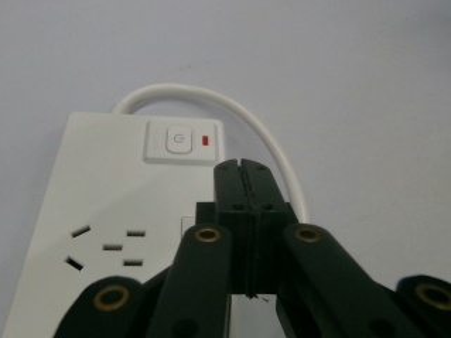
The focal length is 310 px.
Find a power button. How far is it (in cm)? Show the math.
Position in the image: (180, 135)
Edges: (167, 140), (191, 140)
Apparent size = 191 - 167 = 24 px
True size ~ 1.3 cm
Depth = focal length * true size / apparent size = 310 * 1.3 / 24 = 16.8 cm
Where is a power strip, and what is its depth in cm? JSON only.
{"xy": [132, 180], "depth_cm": 14.8}
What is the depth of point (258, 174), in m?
0.099
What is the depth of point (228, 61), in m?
0.245
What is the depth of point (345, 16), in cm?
30.5
